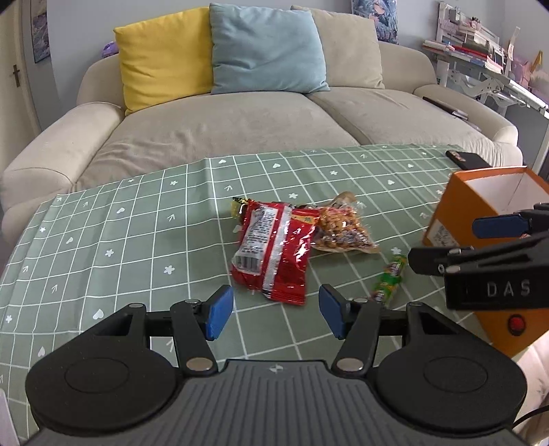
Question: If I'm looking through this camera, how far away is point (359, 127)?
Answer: ~64.4cm.

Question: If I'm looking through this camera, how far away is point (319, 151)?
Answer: ~51.4cm.

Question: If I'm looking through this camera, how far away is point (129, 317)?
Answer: ~8.2cm.

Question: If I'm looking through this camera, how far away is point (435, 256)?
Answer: ~13.2cm.

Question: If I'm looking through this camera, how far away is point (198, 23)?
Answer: ~71.0cm.

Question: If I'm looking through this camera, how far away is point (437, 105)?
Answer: ~90.9cm.

